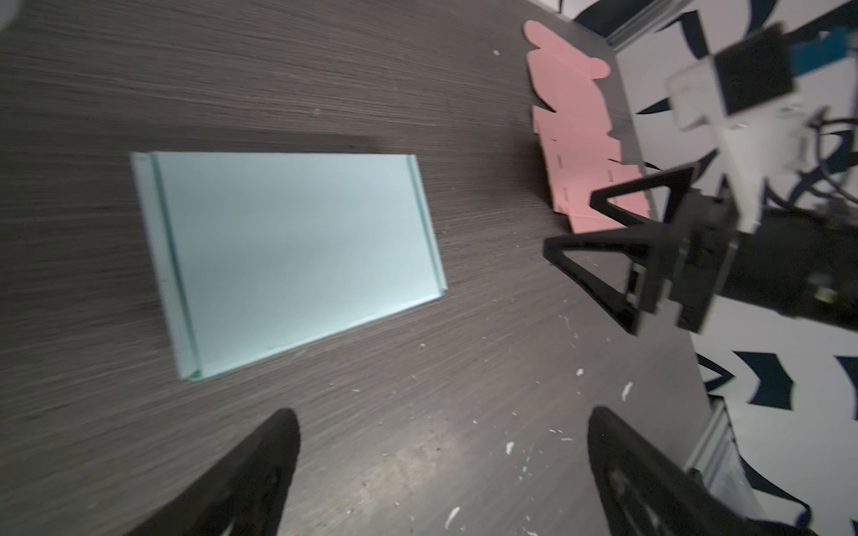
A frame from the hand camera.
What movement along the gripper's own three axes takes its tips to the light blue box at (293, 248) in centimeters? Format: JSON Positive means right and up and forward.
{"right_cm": -8.2, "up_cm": 1.4, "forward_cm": 9.5}
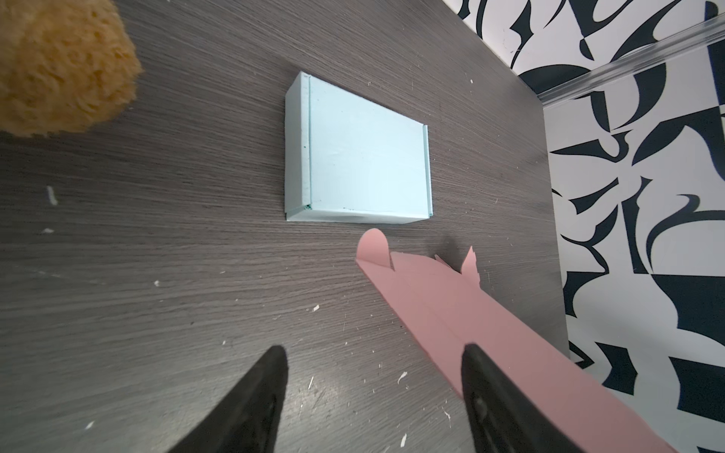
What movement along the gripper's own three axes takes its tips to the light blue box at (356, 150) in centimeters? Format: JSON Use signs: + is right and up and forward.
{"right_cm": -1.1, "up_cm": 3.6, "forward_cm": 16.3}
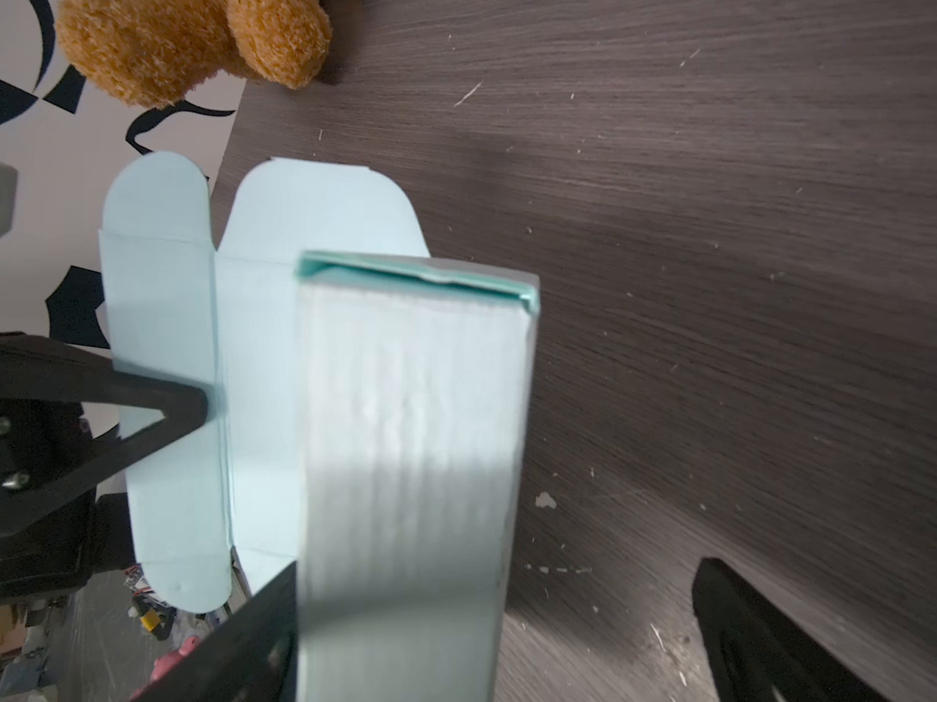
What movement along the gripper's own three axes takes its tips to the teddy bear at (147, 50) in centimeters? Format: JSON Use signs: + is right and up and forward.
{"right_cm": -27.6, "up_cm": 15.0, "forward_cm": 31.7}
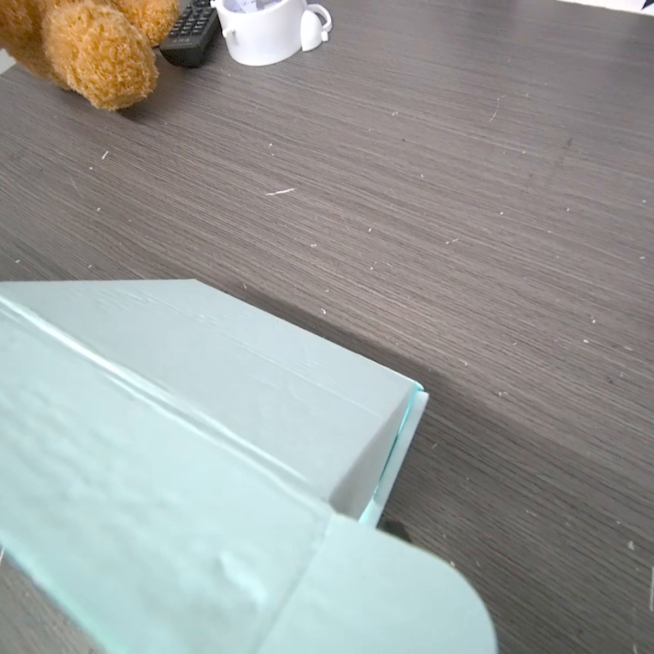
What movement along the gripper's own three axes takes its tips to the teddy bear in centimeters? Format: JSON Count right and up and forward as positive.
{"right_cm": -19.9, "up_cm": 14.8, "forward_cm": 29.9}
